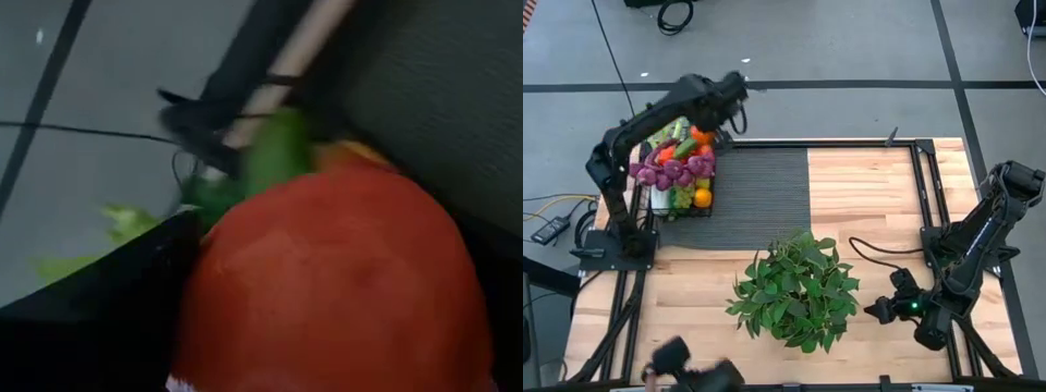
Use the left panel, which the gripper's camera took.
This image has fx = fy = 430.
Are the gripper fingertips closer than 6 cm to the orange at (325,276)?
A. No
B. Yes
B.
